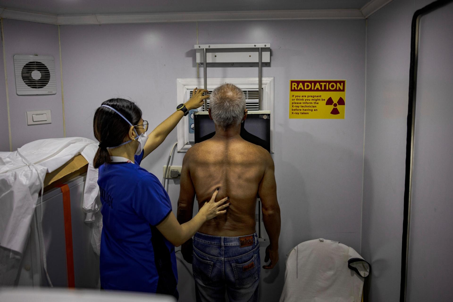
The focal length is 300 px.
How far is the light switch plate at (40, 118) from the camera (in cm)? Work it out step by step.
Endpoints: (26, 118), (51, 116)
Real span ~ 16.7 cm
Span in the image = sqrt((51 - 26)**2 + (118 - 116)**2) = 25 px
Depth = focal length * real span / span in the image = 300 * 16.7 / 25 = 200.4 cm
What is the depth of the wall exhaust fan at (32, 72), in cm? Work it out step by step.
Endpoints: (14, 74), (55, 74)
Real span ~ 27.9 cm
Span in the image = 55 - 14 = 41 px
Depth = focal length * real span / span in the image = 300 * 27.9 / 41 = 204.1 cm
